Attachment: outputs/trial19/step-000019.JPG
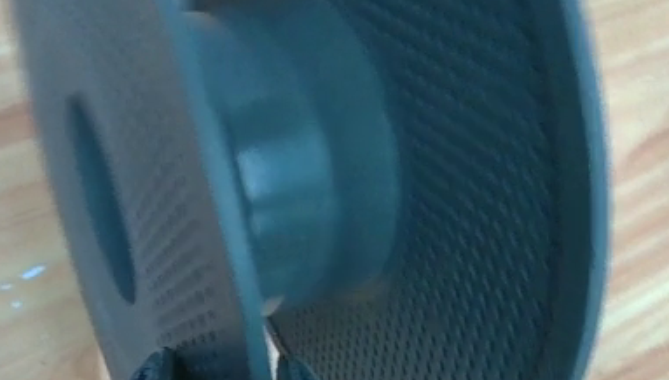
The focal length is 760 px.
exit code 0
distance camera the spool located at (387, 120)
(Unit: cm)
Approx. 15.9 centimetres.

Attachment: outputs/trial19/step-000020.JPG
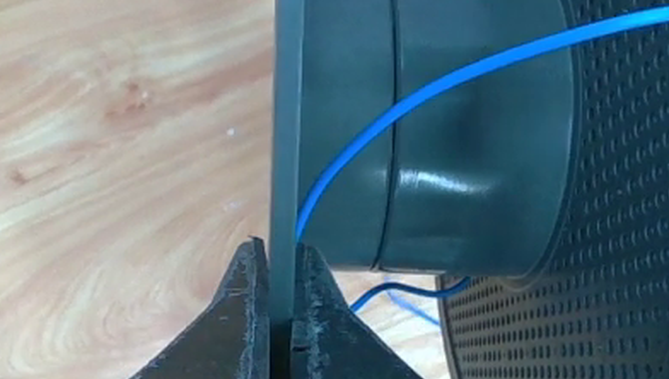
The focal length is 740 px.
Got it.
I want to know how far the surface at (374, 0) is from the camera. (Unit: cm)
Approx. 17.1 centimetres.

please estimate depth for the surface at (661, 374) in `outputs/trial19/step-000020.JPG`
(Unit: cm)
Approx. 12.5 centimetres.

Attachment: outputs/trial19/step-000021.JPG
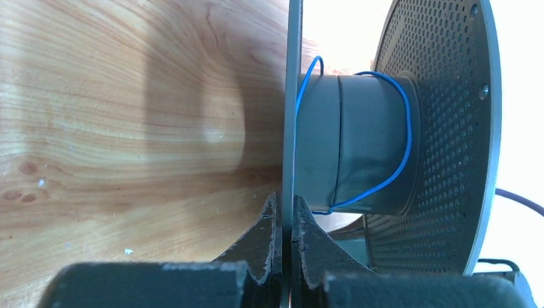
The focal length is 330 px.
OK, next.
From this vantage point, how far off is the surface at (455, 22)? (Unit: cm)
Approx. 12.4 centimetres.

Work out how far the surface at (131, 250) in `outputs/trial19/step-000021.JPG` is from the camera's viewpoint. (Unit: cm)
Approx. 16.2 centimetres.

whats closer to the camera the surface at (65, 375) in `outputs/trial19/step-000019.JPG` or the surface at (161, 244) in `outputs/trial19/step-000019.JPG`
The surface at (161, 244) in `outputs/trial19/step-000019.JPG`.

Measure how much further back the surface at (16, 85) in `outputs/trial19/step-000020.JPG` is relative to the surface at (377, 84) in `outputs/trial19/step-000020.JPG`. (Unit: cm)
Approx. 22.5 centimetres.

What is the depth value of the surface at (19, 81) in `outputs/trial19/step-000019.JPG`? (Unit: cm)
Approx. 27.7 centimetres.

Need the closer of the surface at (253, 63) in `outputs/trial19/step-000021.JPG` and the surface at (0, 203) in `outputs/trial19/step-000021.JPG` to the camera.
The surface at (0, 203) in `outputs/trial19/step-000021.JPG`.

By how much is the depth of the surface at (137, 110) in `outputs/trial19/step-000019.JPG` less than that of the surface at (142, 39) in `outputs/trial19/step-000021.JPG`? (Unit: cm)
3.4 centimetres.

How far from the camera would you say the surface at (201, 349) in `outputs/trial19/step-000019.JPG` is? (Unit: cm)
Approx. 13.1 centimetres.

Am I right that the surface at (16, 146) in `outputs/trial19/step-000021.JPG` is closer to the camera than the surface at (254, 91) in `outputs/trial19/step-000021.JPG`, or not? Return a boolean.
True

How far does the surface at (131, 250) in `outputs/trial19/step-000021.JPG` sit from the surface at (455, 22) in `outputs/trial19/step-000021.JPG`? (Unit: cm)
Approx. 17.6 centimetres.

